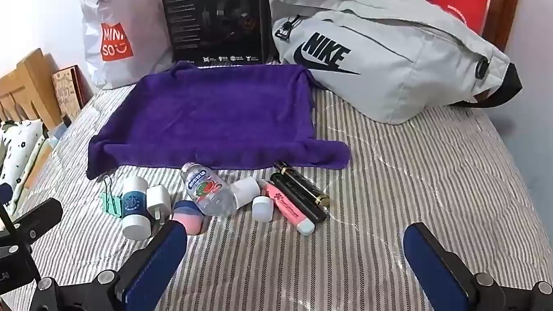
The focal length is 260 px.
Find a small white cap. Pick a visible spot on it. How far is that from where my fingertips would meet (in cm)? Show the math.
Where the fingertips would meet: pixel (298, 220), depth ≈ 12.9 cm
Small white cap: pixel (263, 205), depth ≈ 26.8 cm
Ahead = object depth - fingertip depth = 26.8 - 12.9 = 13.9 cm
Right of the fingertips ≈ -3.5 cm
Down from the fingertips ≈ 2.3 cm
Straight-line distance = √(ahead² + right² + down²) = √(13.9² + (-3.5)² + 2.3²) = 14.5 cm
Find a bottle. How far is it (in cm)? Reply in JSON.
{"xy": [206, 189], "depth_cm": 25.7}
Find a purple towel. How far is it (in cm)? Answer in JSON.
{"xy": [227, 117], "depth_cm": 39.4}
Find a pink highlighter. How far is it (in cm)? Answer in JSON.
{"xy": [305, 226], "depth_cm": 25.9}
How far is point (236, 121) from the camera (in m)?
0.386
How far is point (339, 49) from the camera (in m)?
0.371
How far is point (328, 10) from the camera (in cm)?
39.8
